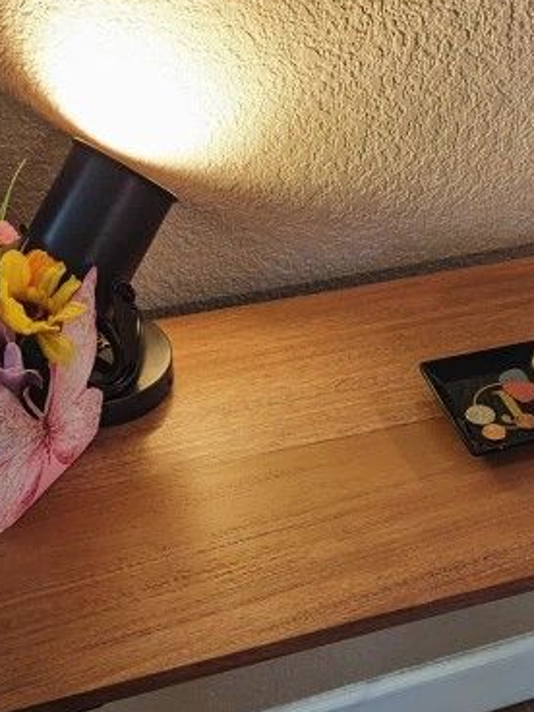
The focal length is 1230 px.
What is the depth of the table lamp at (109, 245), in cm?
108.5
